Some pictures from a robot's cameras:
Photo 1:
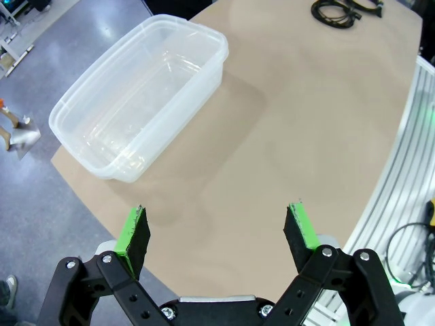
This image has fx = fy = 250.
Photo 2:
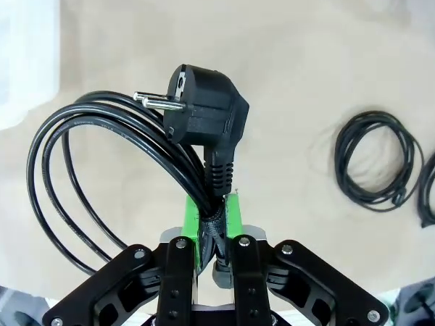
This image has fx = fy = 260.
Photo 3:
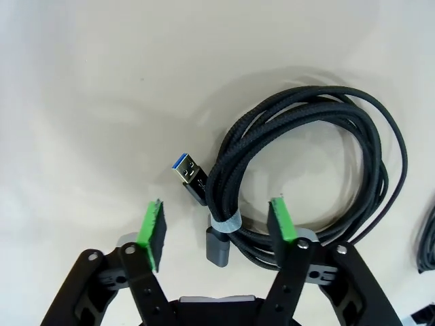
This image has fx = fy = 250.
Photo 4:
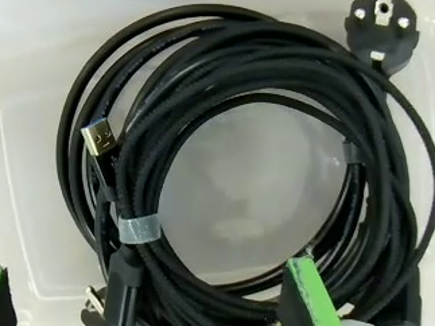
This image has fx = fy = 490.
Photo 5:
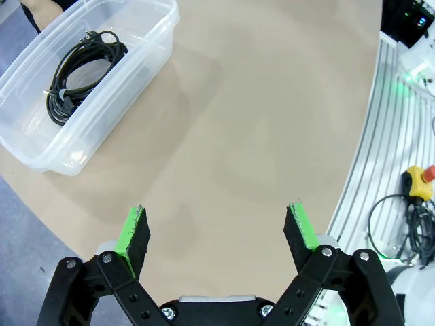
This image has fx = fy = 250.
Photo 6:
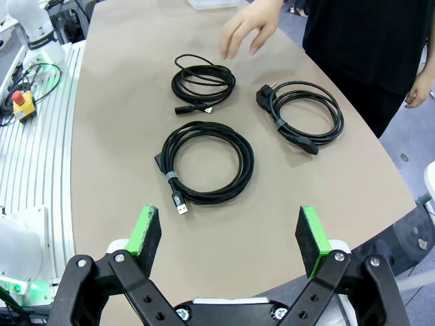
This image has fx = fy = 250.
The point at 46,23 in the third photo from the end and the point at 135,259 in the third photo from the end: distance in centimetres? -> Around 12.1 centimeters
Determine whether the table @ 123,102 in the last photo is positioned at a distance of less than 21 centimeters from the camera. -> No
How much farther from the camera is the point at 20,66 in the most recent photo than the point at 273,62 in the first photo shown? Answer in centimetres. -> 26.7 centimeters
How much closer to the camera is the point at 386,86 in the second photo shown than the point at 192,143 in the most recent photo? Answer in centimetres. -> 12.8 centimeters
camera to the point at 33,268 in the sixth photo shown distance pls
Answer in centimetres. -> Around 39.6 centimeters
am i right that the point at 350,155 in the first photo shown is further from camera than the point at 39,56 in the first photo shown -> No
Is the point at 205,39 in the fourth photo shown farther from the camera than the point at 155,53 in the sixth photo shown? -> No
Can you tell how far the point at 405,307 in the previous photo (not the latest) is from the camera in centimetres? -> Around 25.2 centimeters
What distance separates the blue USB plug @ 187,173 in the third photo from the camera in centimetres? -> Around 14.0 centimeters
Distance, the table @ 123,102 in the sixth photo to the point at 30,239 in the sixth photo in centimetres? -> Around 37.6 centimeters
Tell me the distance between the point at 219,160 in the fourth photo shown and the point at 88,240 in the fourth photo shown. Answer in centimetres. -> Around 7.9 centimeters
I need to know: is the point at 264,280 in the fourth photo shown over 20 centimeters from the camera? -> Yes
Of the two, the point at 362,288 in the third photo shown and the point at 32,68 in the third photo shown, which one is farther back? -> The point at 32,68 in the third photo shown
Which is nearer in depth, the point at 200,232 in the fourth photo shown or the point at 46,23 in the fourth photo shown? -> The point at 46,23 in the fourth photo shown
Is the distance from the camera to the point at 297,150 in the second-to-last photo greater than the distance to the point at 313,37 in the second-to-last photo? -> No
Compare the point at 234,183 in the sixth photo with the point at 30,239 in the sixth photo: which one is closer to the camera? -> The point at 234,183 in the sixth photo
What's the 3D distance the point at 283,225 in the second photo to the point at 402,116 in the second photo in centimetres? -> Around 23.8 centimeters
